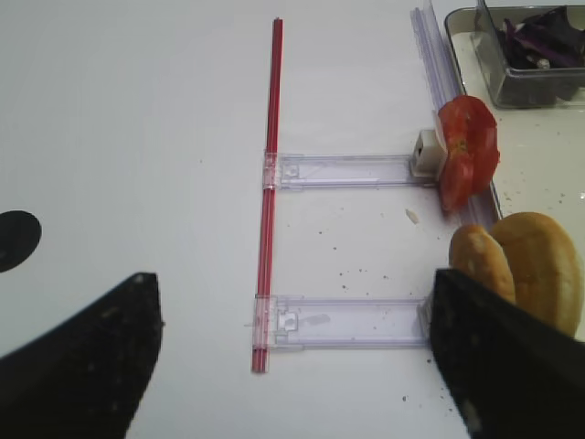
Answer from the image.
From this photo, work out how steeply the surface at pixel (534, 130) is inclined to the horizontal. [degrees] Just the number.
1
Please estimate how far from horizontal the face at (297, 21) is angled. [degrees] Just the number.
0
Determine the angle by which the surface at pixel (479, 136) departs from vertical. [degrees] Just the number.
34
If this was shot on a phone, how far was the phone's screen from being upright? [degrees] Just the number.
59
